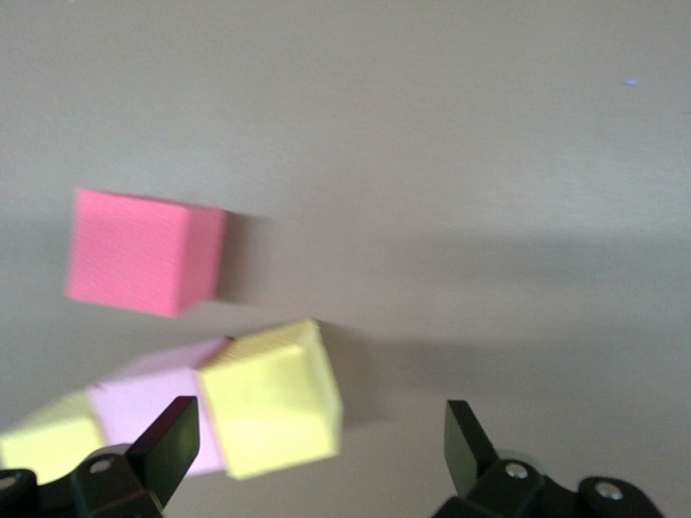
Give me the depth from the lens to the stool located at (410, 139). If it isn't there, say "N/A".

N/A

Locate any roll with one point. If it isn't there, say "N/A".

N/A

